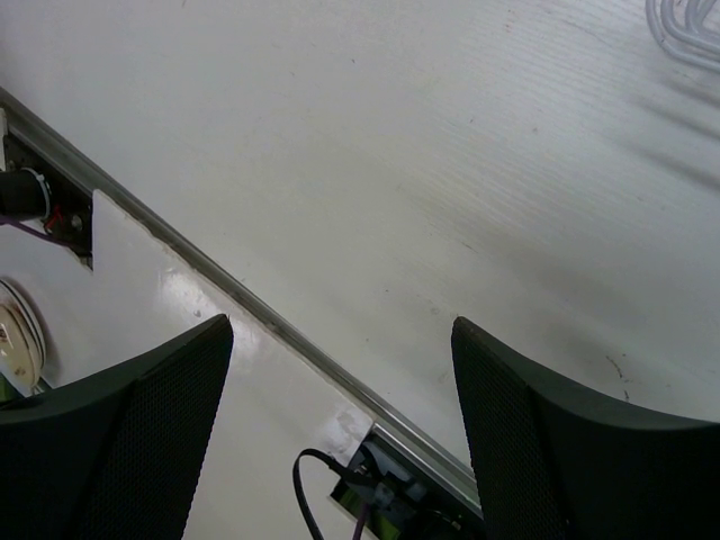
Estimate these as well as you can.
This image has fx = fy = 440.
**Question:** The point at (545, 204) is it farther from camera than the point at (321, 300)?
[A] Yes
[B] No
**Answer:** B

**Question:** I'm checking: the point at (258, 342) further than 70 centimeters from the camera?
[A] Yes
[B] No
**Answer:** B

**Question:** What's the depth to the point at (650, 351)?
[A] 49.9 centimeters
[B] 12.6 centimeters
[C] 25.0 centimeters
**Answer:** C

